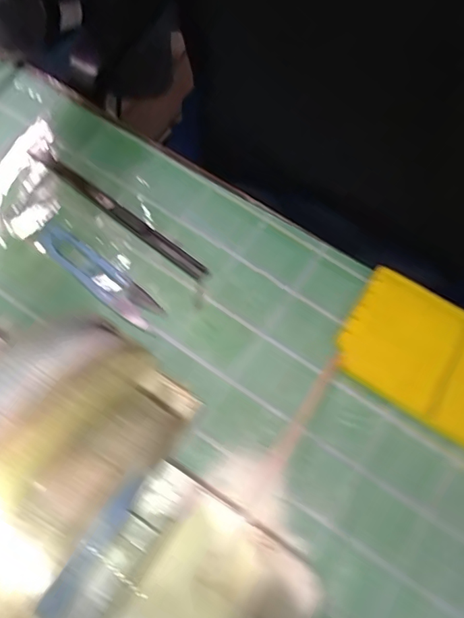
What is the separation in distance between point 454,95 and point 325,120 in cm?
11.1

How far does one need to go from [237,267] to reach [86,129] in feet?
0.545

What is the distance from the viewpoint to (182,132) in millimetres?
452

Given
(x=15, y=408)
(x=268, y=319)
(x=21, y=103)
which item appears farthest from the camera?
(x=21, y=103)

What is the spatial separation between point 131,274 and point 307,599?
0.221 meters

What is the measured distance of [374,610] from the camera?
0.895 ft

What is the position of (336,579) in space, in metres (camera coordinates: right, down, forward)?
(0.058, 0.152, 0.270)

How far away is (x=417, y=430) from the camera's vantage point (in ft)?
1.019

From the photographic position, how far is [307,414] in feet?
0.986

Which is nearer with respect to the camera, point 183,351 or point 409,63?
point 183,351

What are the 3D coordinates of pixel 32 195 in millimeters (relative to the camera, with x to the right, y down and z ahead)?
(-146, -84, 354)

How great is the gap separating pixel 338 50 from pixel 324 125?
0.067m

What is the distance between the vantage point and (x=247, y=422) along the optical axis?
0.299 m

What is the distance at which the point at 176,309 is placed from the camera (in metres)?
0.330

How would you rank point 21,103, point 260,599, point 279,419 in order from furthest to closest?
point 21,103 > point 279,419 > point 260,599

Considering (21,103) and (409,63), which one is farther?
(409,63)

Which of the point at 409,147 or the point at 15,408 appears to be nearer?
the point at 15,408

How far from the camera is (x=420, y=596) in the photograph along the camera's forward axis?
0.280 metres

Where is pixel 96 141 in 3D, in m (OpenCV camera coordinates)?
(-0.106, -0.131, 0.376)

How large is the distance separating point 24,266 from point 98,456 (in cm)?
25.6

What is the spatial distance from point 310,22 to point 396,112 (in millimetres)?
112

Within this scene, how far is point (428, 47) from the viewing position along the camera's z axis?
426mm

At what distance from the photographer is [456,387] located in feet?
1.010
